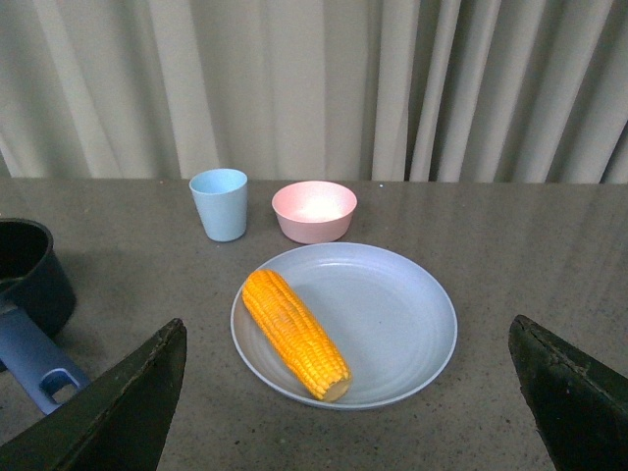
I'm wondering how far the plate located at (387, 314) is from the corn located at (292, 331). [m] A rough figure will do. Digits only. 0.13
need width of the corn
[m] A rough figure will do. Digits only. 0.04
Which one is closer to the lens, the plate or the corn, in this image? corn
